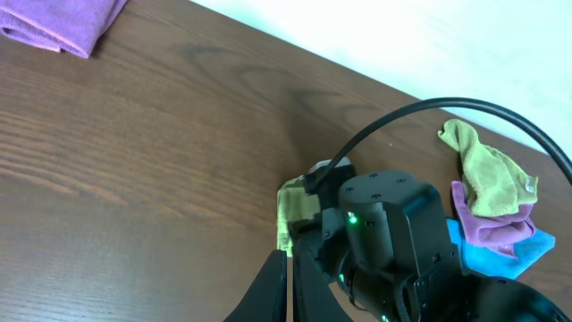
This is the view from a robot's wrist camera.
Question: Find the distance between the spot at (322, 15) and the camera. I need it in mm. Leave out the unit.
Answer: 505

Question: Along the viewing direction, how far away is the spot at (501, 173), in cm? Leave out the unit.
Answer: 61.7

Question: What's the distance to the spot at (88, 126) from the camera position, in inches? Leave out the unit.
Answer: 15.1

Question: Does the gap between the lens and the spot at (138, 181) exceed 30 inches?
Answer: no

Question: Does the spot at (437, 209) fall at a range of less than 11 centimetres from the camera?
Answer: no

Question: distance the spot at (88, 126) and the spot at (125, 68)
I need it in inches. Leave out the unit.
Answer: 4.0

